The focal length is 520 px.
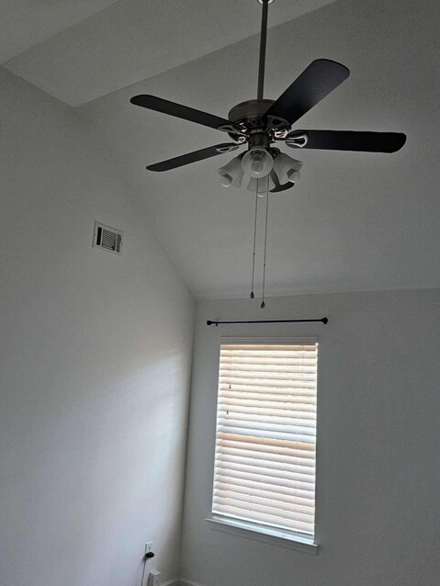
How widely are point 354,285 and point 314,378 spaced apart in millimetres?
753

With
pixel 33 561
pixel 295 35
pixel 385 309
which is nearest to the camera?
pixel 295 35

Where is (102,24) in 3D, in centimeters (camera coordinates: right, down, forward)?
(-55, -125, 241)

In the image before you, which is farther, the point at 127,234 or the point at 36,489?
the point at 127,234

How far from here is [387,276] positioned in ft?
12.0

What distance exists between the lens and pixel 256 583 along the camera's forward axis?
3.88 meters

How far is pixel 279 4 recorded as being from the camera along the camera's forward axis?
2299mm

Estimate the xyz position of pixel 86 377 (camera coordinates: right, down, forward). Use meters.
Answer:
(-0.91, 0.58, 3.52)

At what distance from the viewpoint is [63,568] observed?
3249 mm

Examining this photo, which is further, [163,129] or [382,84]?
[163,129]

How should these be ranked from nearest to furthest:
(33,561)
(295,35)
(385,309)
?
(295,35) < (33,561) < (385,309)

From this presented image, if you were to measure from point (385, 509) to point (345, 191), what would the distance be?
2.09 m

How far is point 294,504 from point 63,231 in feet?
8.40

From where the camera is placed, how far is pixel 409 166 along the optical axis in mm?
3012

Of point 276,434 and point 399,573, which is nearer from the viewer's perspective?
point 399,573

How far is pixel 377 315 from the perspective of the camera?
3.76m

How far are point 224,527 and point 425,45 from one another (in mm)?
3516

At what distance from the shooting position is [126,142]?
11.9ft

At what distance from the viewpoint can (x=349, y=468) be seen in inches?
144

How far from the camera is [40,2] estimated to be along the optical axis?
2.00 meters

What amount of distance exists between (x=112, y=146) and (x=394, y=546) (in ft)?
10.8

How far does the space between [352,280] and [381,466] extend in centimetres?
129

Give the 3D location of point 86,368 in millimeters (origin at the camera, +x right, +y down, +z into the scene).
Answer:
(-913, 520, 3523)
